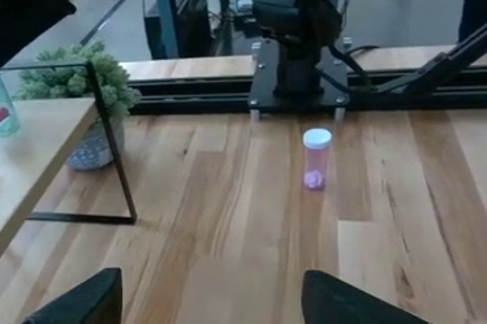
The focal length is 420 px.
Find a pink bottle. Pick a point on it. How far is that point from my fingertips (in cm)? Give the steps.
Where the fingertips would meet: pixel (221, 290), depth ≈ 11.0 cm
Pink bottle: pixel (317, 135), depth ≈ 41.5 cm
Forward = object depth - fingertip depth = 41.5 - 11.0 = 30.5 cm
Right of the fingertips ≈ 12.2 cm
Down from the fingertips ≈ -9.9 cm
Total distance = √(forward² + right² + down²) = √(30.5² + 12.2² + (-9.9)²) = 34.3 cm
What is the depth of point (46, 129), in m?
0.331
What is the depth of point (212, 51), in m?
2.270
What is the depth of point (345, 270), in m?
0.364
